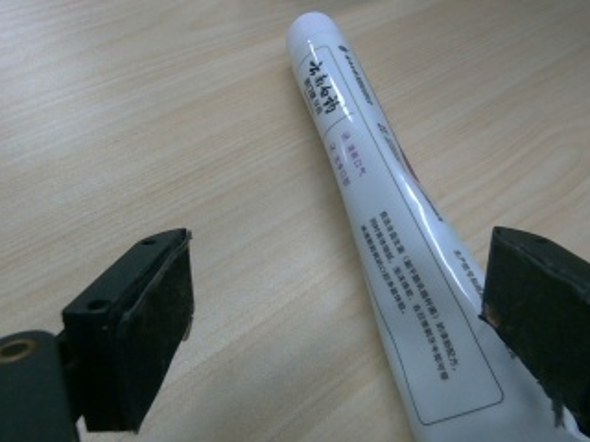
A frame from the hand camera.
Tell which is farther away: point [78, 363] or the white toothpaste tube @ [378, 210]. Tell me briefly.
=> Looks like the white toothpaste tube @ [378, 210].
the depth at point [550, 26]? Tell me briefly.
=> Estimated at 259 millimeters.
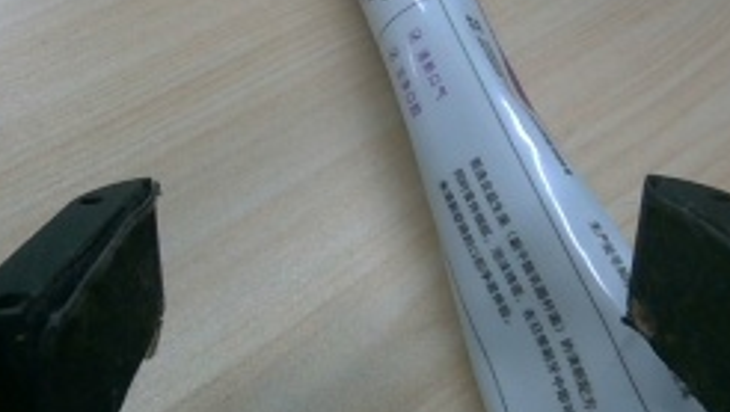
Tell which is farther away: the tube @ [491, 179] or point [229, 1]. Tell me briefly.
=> Looks like point [229, 1].
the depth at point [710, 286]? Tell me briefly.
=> Estimated at 80 millimeters.
